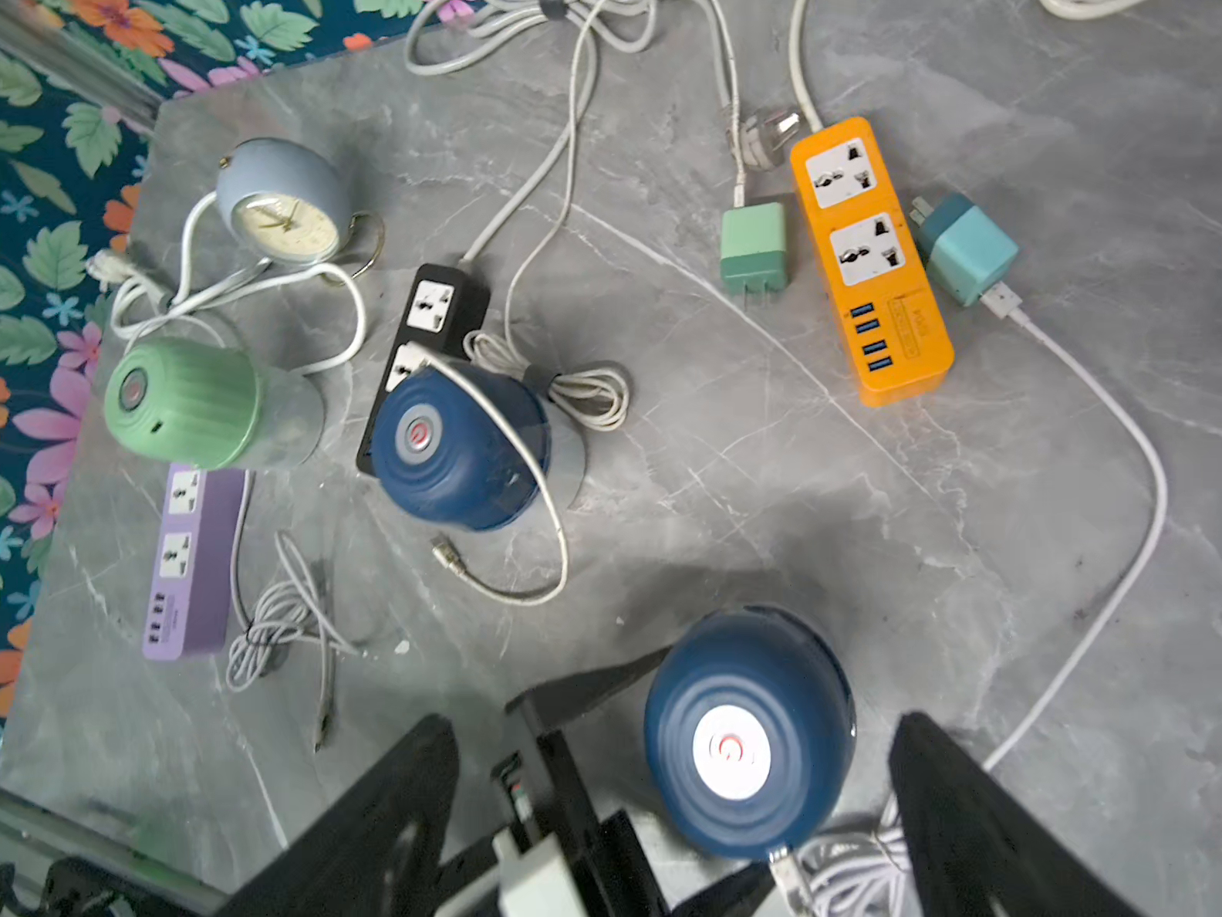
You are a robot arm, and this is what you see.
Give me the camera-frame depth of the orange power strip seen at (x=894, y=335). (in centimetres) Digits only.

28.6

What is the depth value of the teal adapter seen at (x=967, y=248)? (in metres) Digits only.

0.276

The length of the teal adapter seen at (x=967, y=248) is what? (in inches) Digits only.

2.5

